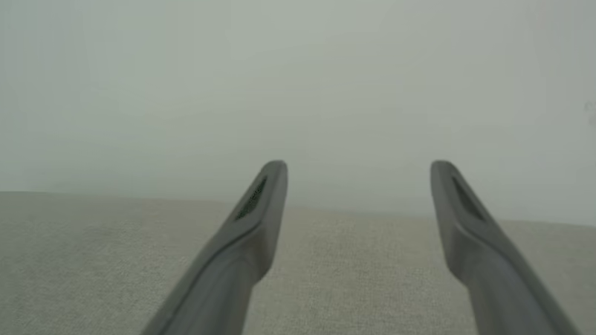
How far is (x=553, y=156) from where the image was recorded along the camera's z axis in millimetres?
564

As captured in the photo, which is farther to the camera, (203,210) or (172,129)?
(172,129)

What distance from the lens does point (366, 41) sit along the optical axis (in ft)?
1.880

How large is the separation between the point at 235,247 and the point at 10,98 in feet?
3.088

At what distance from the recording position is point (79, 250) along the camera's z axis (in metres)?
0.455

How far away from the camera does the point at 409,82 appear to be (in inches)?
22.86

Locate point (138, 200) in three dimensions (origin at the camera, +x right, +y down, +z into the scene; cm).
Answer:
(-24.1, 4.9, 59.9)

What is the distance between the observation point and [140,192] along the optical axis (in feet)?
2.669

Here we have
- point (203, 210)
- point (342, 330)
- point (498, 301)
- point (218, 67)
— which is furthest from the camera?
point (218, 67)

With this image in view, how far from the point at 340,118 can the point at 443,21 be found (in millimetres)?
230

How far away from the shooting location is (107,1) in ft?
2.181

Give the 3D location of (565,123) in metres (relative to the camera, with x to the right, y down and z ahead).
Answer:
(0.442, -0.072, 0.538)

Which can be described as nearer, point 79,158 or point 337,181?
point 337,181

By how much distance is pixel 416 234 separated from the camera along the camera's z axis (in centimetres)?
43.0

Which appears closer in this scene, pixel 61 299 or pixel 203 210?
pixel 61 299

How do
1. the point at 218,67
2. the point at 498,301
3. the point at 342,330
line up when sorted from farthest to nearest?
1. the point at 218,67
2. the point at 342,330
3. the point at 498,301

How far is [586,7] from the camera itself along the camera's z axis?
467 mm

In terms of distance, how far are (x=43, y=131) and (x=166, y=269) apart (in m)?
0.599

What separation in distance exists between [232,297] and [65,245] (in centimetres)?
47.2

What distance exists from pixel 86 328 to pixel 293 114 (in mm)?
428

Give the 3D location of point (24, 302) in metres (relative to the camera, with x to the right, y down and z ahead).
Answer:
(-0.255, 0.127, 0.377)

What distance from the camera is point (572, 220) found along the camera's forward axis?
0.596m

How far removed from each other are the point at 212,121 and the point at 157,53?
15.0 centimetres
